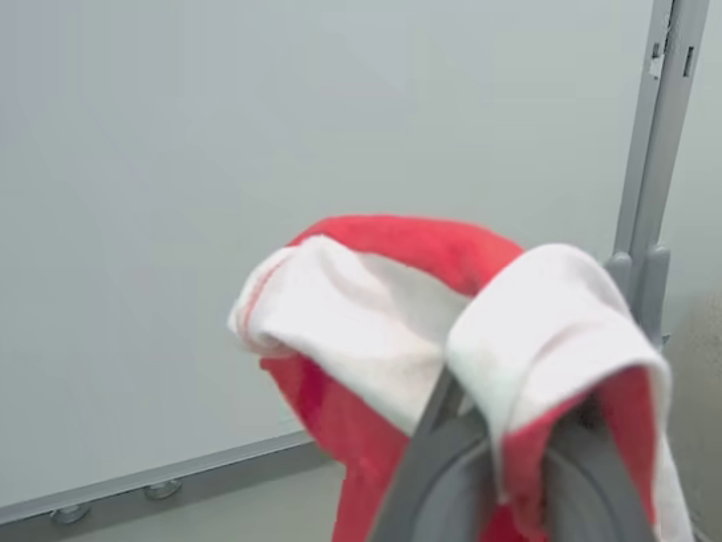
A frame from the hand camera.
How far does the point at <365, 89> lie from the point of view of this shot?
roughly 619 mm

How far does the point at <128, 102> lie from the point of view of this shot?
roughly 563 mm

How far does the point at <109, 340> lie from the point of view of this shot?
roughly 645 mm

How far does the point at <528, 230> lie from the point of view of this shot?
roughly 741 mm

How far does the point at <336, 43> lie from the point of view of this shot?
roughly 592 mm

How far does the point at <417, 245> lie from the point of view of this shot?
roughly 114 mm

